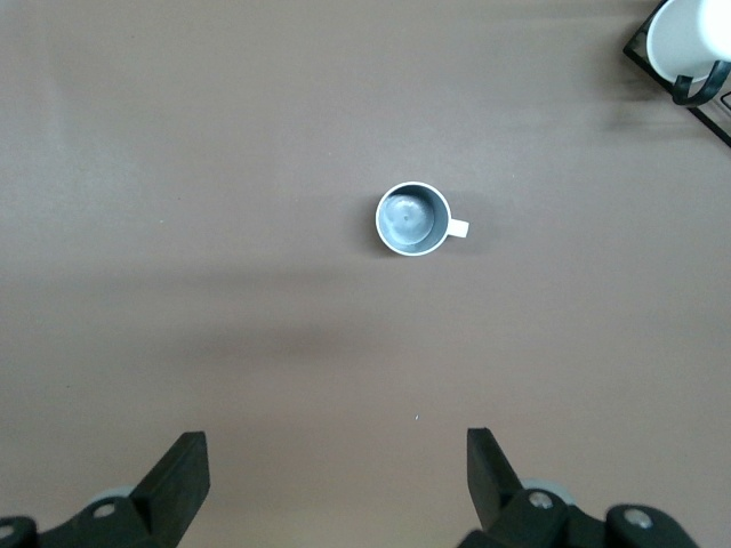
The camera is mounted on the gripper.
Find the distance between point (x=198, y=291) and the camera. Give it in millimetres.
600 millimetres

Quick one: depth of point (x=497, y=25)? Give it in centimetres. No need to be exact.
55 centimetres

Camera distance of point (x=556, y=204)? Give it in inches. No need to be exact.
23 inches

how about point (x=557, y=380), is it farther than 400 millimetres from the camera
Yes

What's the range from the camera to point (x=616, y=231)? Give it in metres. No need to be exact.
0.58 metres

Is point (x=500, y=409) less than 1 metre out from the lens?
Yes

